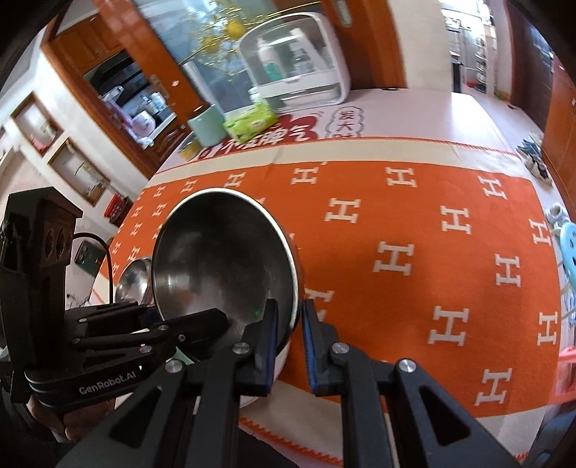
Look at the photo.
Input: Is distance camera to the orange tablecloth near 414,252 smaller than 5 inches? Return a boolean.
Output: False
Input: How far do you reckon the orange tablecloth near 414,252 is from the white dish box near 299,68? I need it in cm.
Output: It's about 54.3 centimeters.
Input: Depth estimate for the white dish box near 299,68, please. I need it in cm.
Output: I'd say 44.7 centimeters.
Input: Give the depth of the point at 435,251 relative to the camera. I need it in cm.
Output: About 23.8 centimeters.
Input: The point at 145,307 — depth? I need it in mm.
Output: Depth: 144 millimeters.
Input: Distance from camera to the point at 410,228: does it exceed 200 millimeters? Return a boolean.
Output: True
